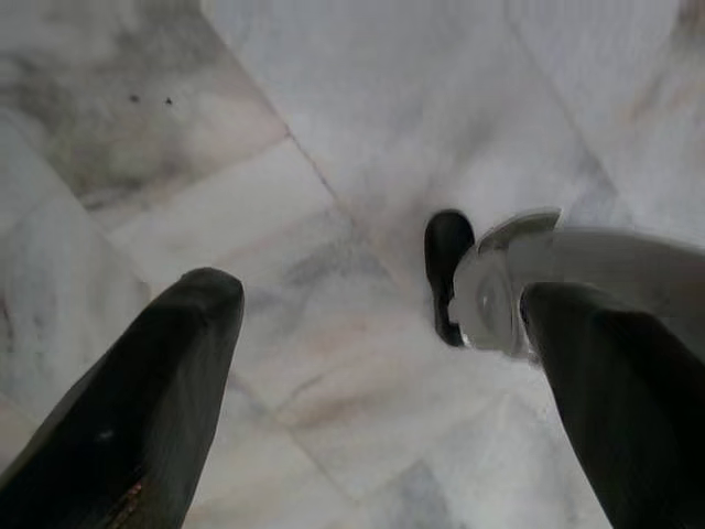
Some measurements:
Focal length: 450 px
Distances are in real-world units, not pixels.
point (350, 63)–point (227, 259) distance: 319 mm.
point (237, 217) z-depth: 634 mm.
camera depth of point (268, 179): 624 mm.
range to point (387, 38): 589 mm.
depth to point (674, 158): 607 mm.
